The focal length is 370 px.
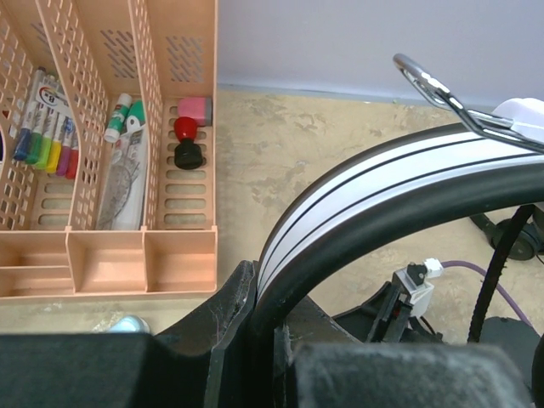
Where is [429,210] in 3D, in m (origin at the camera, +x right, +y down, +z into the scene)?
(0.029, 0.001, 0.067)

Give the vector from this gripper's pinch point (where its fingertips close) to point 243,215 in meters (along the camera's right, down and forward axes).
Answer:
(-0.041, -0.009, 0.398)

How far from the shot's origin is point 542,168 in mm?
64

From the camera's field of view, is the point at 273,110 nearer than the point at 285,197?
No

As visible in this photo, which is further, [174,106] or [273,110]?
[273,110]

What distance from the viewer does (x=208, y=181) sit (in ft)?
1.82

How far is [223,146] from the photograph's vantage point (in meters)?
0.59

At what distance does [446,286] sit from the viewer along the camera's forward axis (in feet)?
1.80

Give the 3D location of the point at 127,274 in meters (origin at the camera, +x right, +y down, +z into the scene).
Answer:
(-0.180, 0.088, 0.463)

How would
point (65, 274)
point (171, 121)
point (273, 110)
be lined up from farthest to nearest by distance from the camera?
point (273, 110), point (171, 121), point (65, 274)

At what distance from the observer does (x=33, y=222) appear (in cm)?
49.2

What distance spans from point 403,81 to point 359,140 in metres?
0.15

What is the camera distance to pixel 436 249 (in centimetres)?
57.2

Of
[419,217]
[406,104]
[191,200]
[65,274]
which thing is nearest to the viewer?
[419,217]

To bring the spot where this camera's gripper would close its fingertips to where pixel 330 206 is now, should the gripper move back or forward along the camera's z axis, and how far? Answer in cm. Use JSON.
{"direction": "back", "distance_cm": 6.6}

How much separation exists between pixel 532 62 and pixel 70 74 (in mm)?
744

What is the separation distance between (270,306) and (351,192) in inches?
1.23

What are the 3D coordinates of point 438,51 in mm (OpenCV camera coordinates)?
(282, -259, 607)

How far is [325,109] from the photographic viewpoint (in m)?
0.66

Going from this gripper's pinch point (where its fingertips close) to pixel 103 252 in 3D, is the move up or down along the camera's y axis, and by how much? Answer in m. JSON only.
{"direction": "down", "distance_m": 0.034}

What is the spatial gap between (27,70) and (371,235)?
572mm

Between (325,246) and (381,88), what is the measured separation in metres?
0.68

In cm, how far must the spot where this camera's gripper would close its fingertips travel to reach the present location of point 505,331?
25.7

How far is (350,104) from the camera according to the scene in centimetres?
67.1

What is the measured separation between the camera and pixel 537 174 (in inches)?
2.50

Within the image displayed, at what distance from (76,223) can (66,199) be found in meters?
0.10
